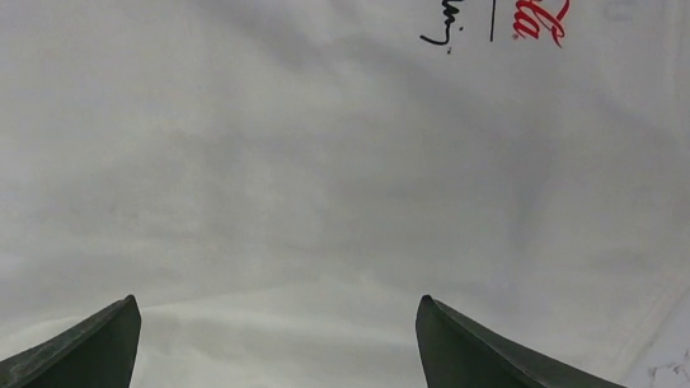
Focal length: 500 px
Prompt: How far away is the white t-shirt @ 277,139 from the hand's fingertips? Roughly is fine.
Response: It's 12 centimeters.

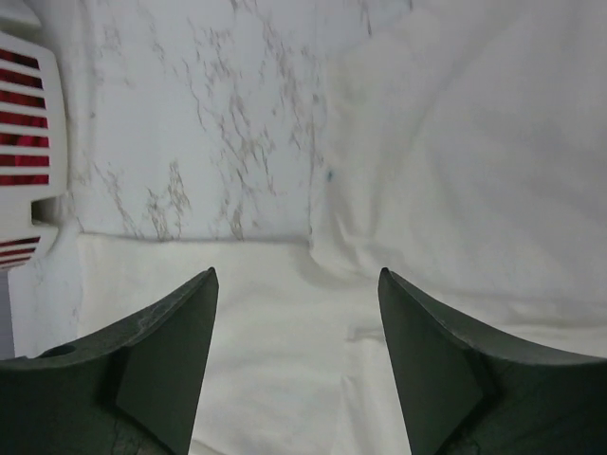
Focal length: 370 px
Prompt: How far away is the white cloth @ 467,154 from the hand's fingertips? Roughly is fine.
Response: It's 13 centimeters.

